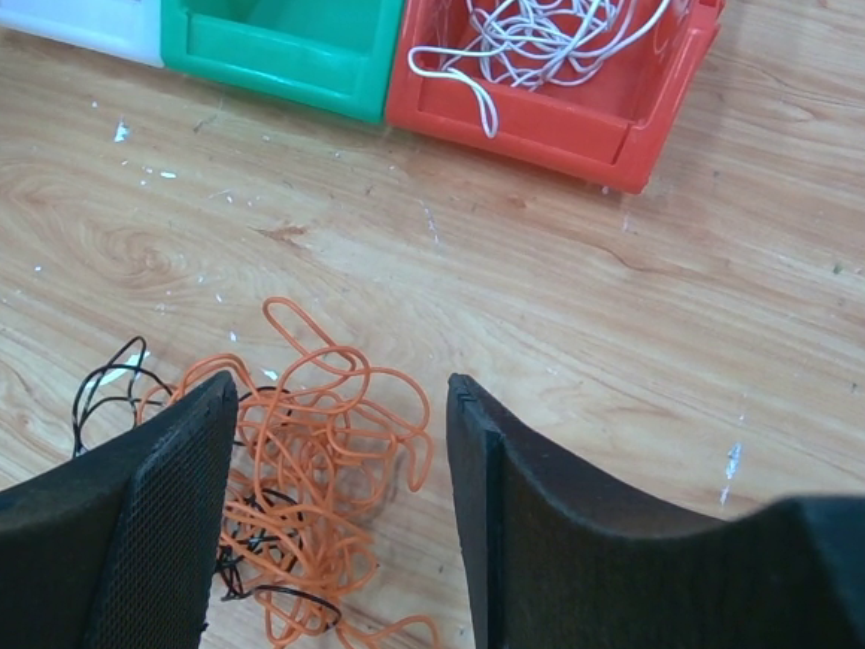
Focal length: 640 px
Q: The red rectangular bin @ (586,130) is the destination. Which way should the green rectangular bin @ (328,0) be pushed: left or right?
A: right
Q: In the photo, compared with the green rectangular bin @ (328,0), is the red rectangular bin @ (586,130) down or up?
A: down
